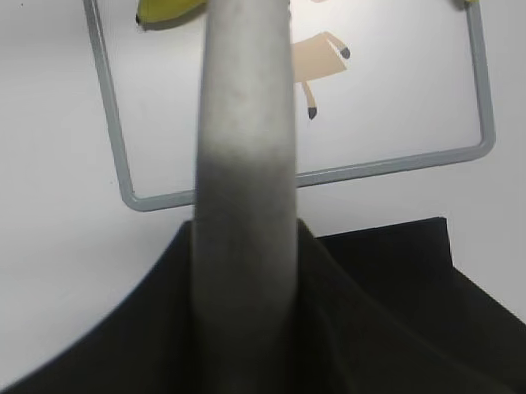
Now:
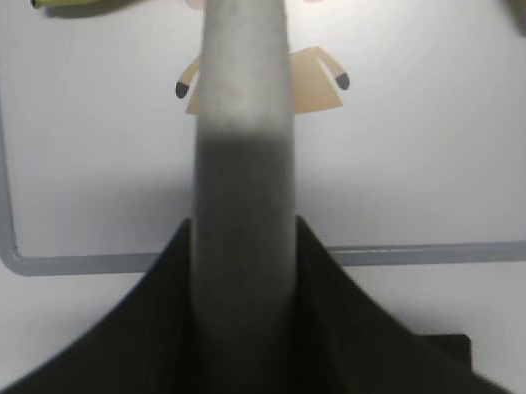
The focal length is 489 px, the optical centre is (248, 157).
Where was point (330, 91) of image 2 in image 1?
[337, 60]
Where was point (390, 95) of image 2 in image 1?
[378, 58]
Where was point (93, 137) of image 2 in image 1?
[180, 109]
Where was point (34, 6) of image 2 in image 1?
[139, 23]
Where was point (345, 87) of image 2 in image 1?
[347, 57]
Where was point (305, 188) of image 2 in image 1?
[328, 127]
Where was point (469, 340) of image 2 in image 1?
[445, 221]
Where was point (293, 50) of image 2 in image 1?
[310, 35]
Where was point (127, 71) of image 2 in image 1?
[200, 61]
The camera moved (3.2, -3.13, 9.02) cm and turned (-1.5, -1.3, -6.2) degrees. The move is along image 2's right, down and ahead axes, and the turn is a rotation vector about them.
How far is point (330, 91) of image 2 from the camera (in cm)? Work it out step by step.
Same point in image 1: (337, 60)
Lens distortion: small
Without the rotation = (337, 60) rotated by (1.5, 1.3, 6.2) degrees = (360, 57)
Disparity in y = 57 - 91 = -34 px
Pixels from centre = 57 - 157 = -100 px
Depth = (focal length · move down - pixels from centre · move ahead) / disparity = (489 · (-3.13) - (-100) · 9.02) / (-34) = (-1530.57 - (-902)) / (-34) = -628.57 / (-34) = 18.5 cm
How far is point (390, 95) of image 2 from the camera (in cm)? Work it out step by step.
Same point in image 1: (378, 58)
Lens distortion: small
Without the rotation = (378, 58) rotated by (1.5, 1.3, 6.2) degrees = (401, 59)
Disparity in y = 59 - 95 = -36 px
Pixels from centre = 59 - 157 = -98 px
Depth = (focal length · move down - pixels from centre · move ahead) / disparity = (489 · (-3.13) - (-98) · 9.02) / (-36) = (-1530.57 - (-883.96)) / (-36) = -646.61 / (-36) = 18.0 cm
